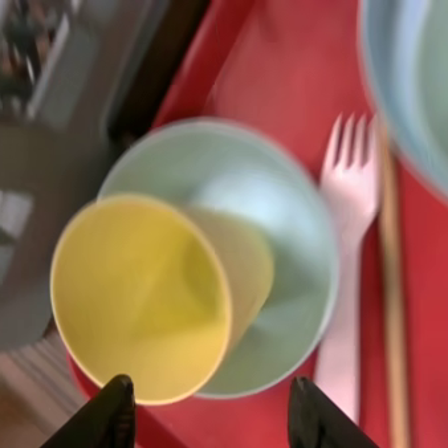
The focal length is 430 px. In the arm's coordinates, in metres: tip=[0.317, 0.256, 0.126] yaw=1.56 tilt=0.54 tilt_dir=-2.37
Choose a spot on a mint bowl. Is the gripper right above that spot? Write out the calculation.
Mint bowl: pixel (288, 267)
Where the gripper would land: (313, 295)
Error right in the image: about -0.013 m
Error up in the image: about 0.013 m
Image right, in the arm's axes = (cos(yaw), sin(yaw)) = (cos(1.56), sin(1.56)) = (0.011, 1.000)
Image up, in the arm's axes = (-sin(yaw), cos(yaw)) = (-1.000, 0.011)
Move = error right * image right + error up * image up = -0.013 * (0.011, 1.000) + 0.013 * (-1.000, 0.011) = (-0.013, -0.013) m
Target = tip + move = (0.317, 0.256) + (-0.013, -0.013) = (0.304, 0.243) m
Distance to move = sqrt((-0.013)^2 + (-0.013)^2) = 0.018 m
Lined up (within 0.02 m)? 0.018 < 0.02, so yes
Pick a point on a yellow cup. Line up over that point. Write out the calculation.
Yellow cup: pixel (142, 294)
Where the gripper would land: (313, 295)
Error right in the image: about -0.069 m
Error up in the image: about 0.002 m
Image right, in the arm's axes = (cos(yaw), sin(yaw)) = (cos(1.56), sin(1.56)) = (0.011, 1.000)
Image up, in the arm's axes = (-sin(yaw), cos(yaw)) = (-1.000, 0.011)
Move = error right * image right + error up * image up = -0.069 * (0.011, 1.000) + 0.002 * (-1.000, 0.011) = (-0.003, -0.069) m
Target = tip + move = (0.317, 0.256) + (-0.003, -0.069) = (0.314, 0.187) m
Distance to move = sqrt((-0.003)^2 + (-0.069)^2) = 0.069 m
Already lined up (within 0.02 m)? 0.069 >= 0.02, so no
